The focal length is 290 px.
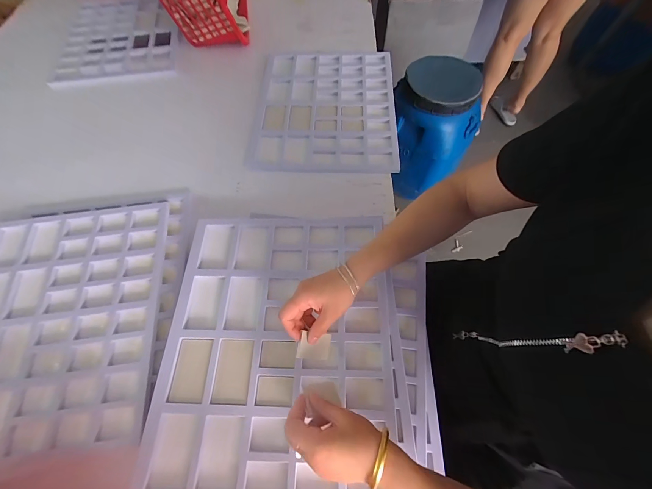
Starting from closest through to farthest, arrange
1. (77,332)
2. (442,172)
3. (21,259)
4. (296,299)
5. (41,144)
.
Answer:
(296,299)
(77,332)
(21,259)
(41,144)
(442,172)

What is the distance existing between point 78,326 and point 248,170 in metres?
0.43

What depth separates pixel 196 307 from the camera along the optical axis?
48.0 cm

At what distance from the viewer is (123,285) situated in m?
0.52

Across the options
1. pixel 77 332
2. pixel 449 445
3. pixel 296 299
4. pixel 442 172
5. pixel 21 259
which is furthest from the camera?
pixel 442 172

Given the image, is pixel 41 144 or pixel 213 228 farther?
pixel 41 144

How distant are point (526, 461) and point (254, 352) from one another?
39.3cm

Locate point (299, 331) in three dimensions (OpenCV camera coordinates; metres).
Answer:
(-0.037, 0.124, 0.406)

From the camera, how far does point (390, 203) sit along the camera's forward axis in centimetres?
60.4

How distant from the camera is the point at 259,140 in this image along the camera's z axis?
680mm

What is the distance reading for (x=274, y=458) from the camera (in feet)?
1.25

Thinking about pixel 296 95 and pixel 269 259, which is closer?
pixel 269 259

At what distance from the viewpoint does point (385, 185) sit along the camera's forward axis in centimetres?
62.5

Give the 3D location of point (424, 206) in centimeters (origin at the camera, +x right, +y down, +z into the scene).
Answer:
(13.4, -5.2, 39.0)

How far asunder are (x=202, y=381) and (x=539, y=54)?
1.89 meters

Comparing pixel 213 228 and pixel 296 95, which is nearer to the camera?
pixel 213 228

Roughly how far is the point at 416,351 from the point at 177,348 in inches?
14.91

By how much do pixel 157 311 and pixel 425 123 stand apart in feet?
3.42

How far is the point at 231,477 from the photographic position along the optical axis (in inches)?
14.59

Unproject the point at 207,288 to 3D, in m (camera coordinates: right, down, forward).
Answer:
(-0.205, 0.076, 0.491)

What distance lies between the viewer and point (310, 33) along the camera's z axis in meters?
0.92

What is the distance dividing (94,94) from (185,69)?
23.6cm

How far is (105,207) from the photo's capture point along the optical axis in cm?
58.8
